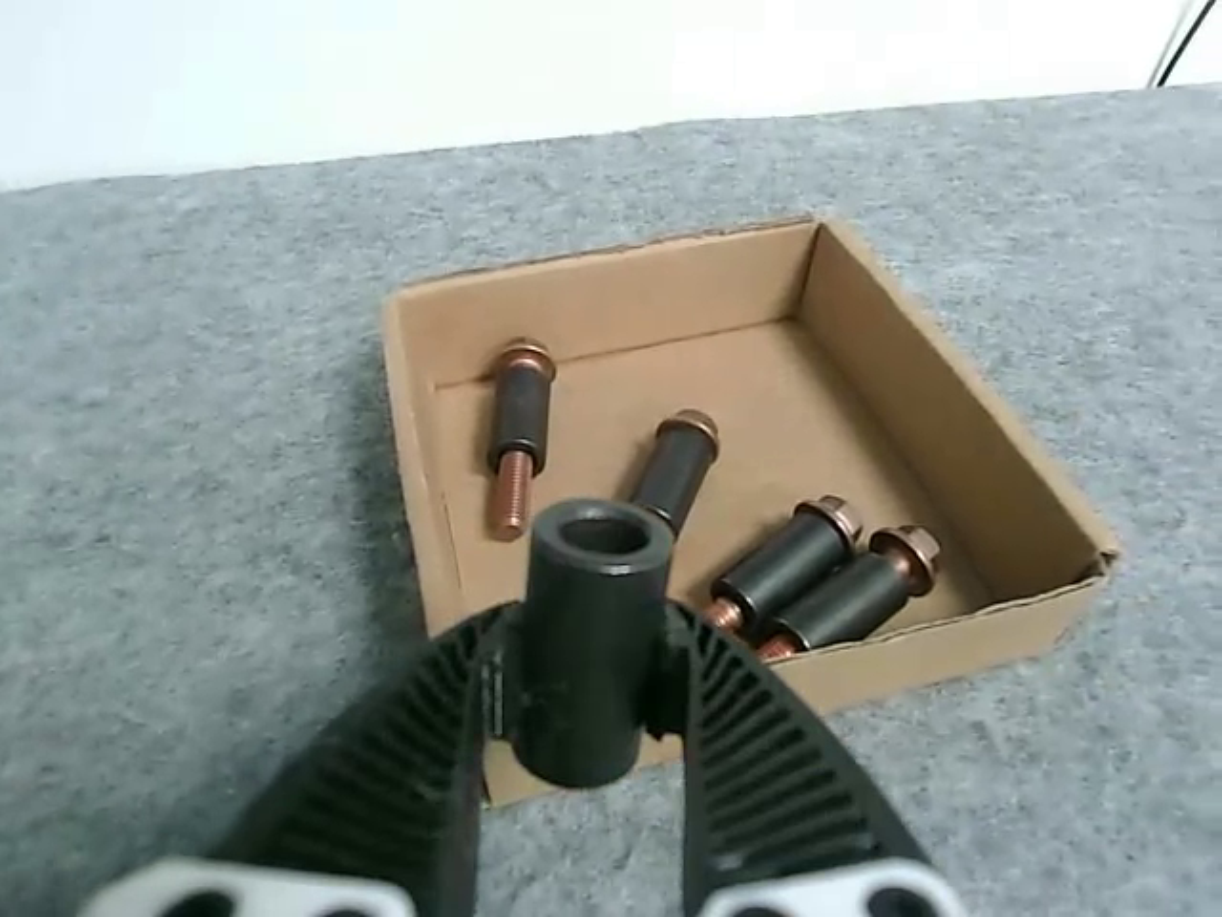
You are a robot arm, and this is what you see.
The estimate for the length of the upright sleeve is 4.0 cm.
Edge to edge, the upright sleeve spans 2.1 cm.
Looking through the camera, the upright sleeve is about 11.1 cm away.
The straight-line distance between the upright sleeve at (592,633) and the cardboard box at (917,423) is 17.6 cm.
